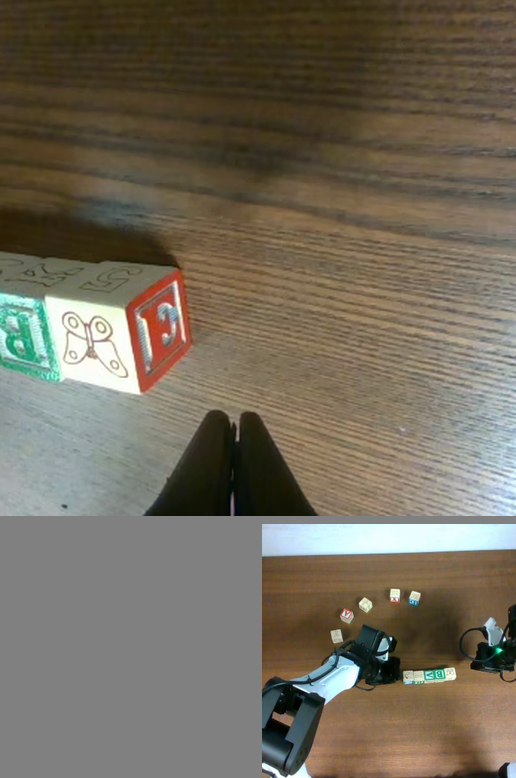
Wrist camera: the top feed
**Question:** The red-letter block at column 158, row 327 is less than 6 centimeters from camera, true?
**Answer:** No

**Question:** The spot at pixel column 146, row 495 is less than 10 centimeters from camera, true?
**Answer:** No

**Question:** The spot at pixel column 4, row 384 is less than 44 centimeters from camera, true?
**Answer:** Yes

